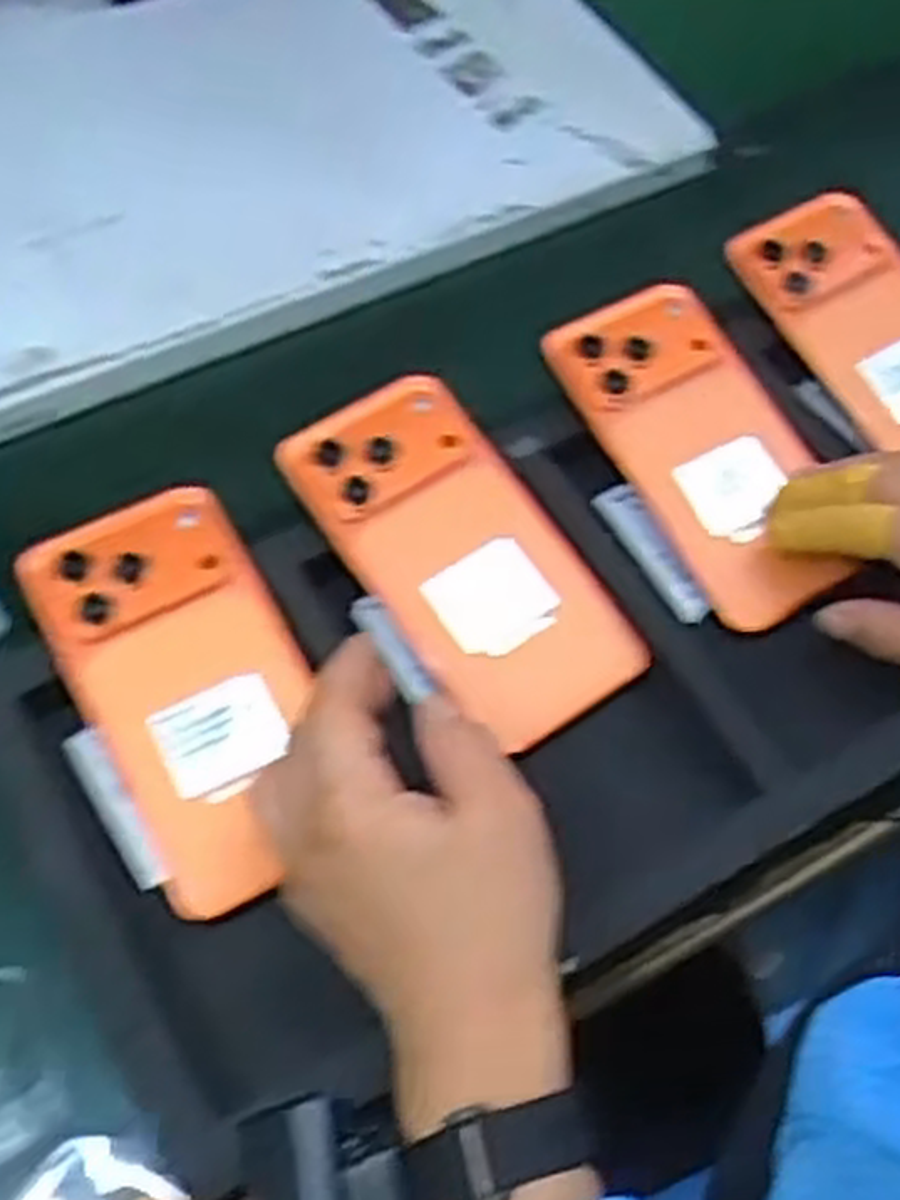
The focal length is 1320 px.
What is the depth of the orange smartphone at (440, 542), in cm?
54.5
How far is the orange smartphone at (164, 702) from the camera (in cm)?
50.8
